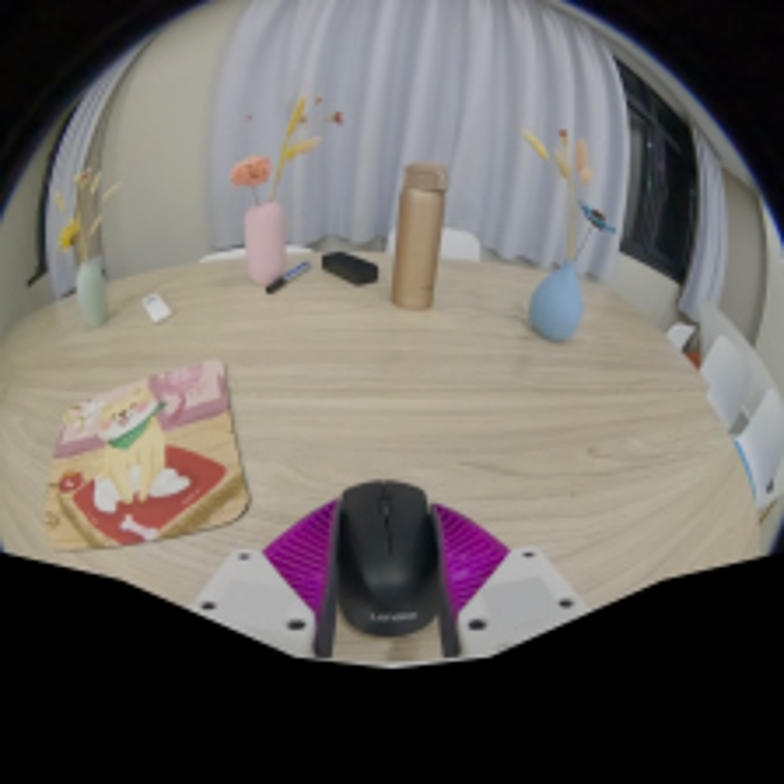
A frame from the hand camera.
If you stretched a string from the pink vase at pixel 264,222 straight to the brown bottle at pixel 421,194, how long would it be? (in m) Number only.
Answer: 0.252
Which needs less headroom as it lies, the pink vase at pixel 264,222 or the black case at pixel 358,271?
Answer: black case
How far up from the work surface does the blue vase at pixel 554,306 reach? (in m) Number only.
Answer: 0.103
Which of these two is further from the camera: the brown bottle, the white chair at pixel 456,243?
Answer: white chair
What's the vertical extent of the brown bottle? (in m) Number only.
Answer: 0.205
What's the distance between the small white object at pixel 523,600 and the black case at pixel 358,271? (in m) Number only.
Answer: 0.509
